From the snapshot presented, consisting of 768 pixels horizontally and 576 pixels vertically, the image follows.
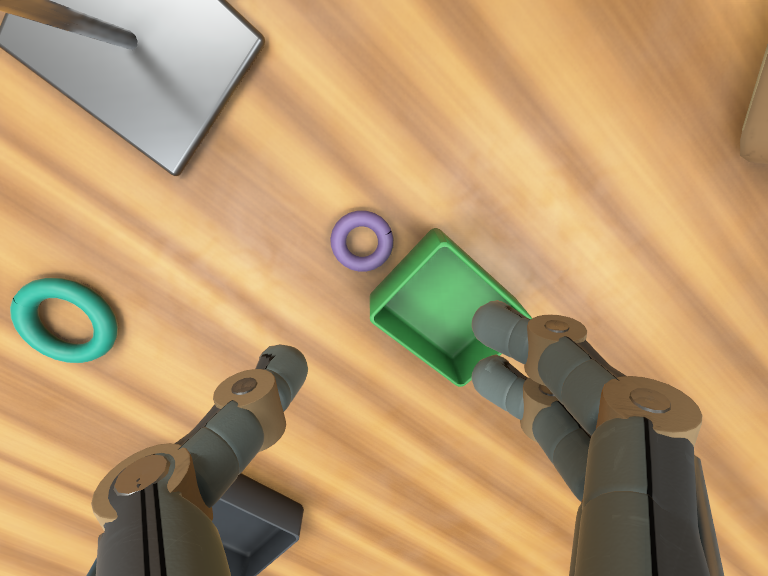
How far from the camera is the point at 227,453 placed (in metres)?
0.081

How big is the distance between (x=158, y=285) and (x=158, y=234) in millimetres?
43

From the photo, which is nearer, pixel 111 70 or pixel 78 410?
pixel 111 70

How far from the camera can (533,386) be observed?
102 millimetres

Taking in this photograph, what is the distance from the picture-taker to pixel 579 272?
0.305 metres

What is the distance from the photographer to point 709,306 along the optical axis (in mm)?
323

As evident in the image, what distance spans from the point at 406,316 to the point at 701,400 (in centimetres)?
31.2

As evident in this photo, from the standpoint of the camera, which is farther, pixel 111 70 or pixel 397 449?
pixel 397 449

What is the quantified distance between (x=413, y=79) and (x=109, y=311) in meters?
0.287

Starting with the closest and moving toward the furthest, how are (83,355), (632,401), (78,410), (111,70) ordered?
(632,401) < (111,70) < (83,355) < (78,410)

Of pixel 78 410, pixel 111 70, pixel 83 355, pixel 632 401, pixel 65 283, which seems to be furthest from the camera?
pixel 78 410

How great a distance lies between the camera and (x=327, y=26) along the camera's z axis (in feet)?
0.755

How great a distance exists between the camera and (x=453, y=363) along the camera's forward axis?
0.323 metres

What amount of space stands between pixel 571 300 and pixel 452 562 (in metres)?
0.367

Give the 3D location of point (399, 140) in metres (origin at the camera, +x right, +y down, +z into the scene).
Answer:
(0.011, -0.102, 0.259)

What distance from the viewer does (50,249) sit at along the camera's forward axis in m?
0.280

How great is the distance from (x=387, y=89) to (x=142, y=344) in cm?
28.4

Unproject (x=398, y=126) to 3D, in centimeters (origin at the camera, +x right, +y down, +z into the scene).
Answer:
(1.0, -11.1, 25.5)

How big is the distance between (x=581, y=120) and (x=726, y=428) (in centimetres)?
36.2

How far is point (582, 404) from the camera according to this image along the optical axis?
74mm

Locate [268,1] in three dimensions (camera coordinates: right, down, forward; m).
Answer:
(-0.069, -0.172, 0.224)

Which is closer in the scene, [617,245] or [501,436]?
[617,245]

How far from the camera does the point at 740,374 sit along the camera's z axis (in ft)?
1.168
